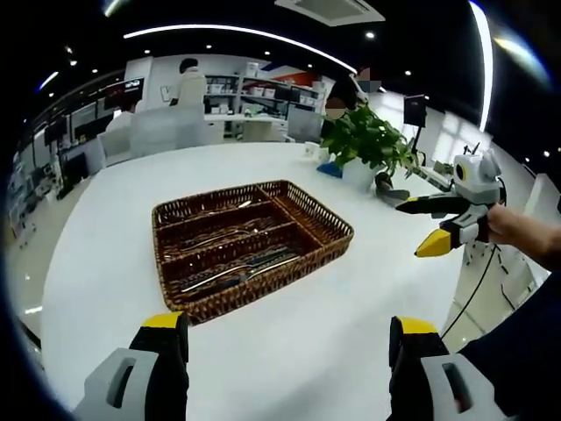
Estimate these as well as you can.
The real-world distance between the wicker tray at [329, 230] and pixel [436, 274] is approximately 32.1 cm.
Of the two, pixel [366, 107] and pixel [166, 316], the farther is pixel [366, 107].
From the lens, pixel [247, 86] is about 290.7 cm away.
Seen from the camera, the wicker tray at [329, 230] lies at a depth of 41.5 cm.
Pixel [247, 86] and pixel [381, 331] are 413.2 cm apart.
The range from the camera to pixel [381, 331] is 23.7 cm.
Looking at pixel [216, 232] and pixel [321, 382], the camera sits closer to pixel [321, 382].
